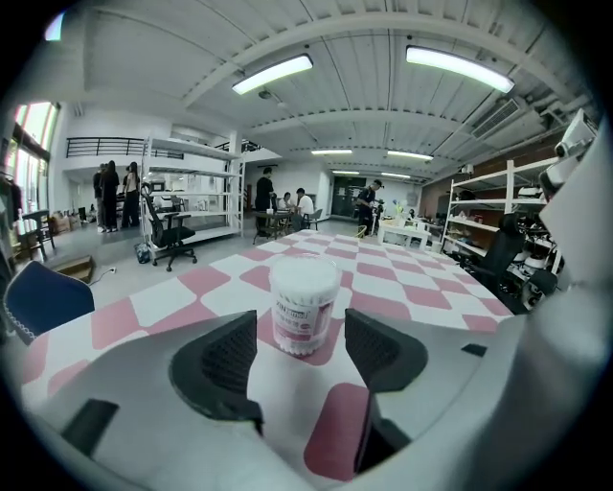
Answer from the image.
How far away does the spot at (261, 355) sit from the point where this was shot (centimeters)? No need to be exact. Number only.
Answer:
11
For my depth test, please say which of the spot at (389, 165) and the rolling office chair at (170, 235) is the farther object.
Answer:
spot at (389, 165)
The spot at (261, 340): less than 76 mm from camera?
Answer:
No.
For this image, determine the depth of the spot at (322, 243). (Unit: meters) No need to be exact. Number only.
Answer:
0.47
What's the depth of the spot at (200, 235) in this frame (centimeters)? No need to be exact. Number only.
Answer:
255
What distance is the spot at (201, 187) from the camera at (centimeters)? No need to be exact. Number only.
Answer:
506
